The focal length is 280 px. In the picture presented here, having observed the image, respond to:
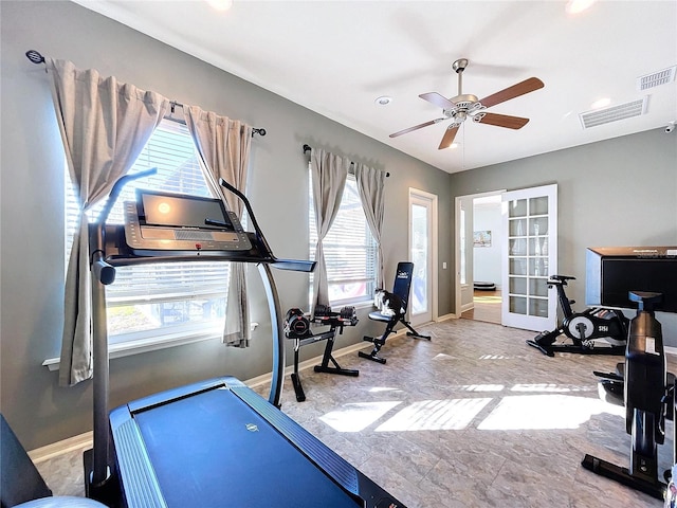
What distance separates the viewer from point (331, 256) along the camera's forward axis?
3.63m

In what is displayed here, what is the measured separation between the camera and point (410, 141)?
4.25 metres

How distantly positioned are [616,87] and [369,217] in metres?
2.87

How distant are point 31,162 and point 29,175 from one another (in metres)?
0.08

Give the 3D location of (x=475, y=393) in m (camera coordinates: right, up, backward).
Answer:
(1.28, -1.30, -2.63)

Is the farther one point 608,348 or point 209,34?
point 608,348

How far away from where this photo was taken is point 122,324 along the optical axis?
82.4 inches

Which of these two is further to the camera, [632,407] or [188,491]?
[632,407]

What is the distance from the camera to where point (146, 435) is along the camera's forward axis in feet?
4.73

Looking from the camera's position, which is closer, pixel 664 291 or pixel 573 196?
pixel 664 291

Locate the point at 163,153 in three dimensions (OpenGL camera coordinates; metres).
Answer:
(-1.42, 0.81, -2.29)

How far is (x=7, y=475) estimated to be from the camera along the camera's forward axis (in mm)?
1065

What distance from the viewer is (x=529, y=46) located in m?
2.29

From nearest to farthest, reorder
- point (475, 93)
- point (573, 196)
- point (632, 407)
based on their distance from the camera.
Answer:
point (632, 407) → point (475, 93) → point (573, 196)

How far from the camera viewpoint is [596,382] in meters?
2.82

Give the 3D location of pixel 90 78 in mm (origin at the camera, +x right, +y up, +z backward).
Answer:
(-1646, 1162, -1870)

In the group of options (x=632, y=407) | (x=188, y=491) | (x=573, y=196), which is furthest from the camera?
(x=573, y=196)

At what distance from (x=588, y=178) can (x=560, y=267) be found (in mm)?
1400

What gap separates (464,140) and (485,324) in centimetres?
326

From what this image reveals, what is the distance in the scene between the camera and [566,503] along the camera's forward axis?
148cm

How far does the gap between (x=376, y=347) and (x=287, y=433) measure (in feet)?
7.53

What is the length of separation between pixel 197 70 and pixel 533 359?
15.6 ft

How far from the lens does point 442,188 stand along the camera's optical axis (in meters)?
5.63
